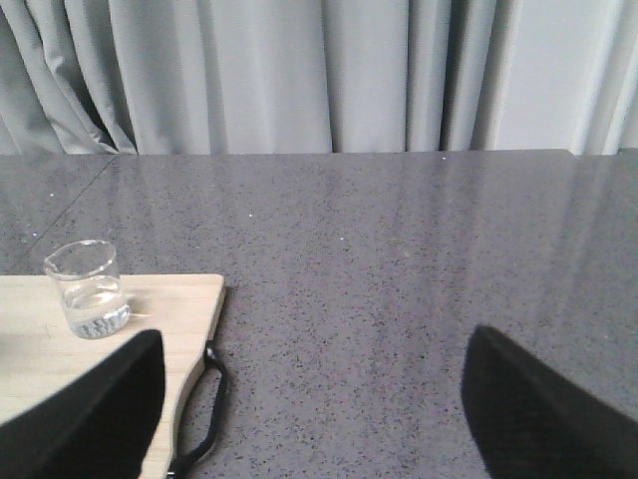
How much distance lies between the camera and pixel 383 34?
0.648 meters

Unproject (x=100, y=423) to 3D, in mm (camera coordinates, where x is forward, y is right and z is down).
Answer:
(77, -35, 30)

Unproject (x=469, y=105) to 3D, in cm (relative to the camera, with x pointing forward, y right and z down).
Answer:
(70.7, 21.1, -17.8)

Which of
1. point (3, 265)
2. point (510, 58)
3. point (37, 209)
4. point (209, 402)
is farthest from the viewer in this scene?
point (510, 58)

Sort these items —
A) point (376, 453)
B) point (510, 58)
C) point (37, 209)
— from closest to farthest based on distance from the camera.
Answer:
point (376, 453) → point (37, 209) → point (510, 58)

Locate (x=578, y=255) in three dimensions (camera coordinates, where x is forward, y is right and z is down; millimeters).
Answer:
(494, 257, 27)

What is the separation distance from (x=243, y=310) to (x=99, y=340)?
11.4cm

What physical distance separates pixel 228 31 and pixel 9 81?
31.1 cm

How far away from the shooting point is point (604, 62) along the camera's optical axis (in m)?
0.654

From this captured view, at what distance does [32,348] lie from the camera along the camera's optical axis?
0.366 meters

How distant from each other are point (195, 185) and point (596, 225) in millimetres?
485

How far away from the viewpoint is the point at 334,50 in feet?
2.195

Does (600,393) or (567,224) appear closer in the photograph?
(600,393)

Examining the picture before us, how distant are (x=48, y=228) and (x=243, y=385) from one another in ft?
1.108

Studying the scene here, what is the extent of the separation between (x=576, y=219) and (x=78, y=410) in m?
0.581

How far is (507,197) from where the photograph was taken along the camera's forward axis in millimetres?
606

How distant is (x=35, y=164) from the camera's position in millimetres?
706

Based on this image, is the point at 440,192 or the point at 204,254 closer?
the point at 204,254

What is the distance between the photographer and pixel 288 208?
0.588 metres

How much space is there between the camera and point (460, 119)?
71.8 cm

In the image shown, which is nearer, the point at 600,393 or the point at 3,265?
the point at 600,393

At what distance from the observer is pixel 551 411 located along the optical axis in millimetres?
79

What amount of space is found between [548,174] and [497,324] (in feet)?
1.110
